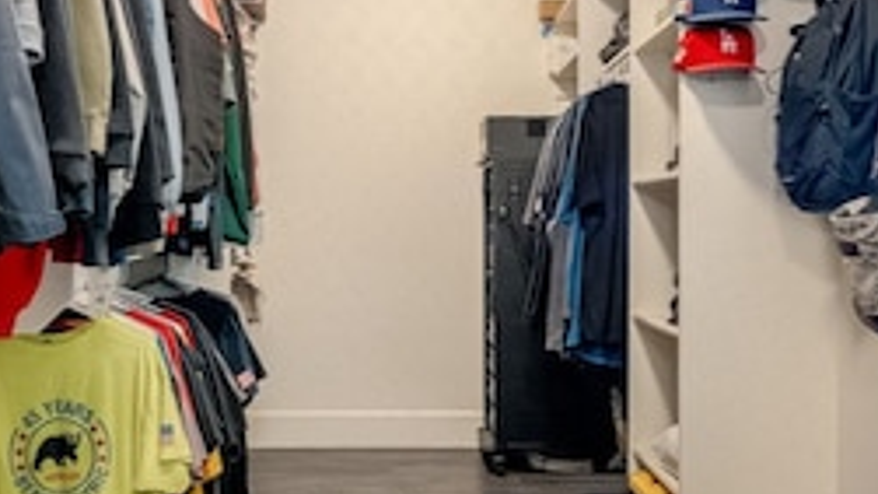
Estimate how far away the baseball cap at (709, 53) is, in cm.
235.9
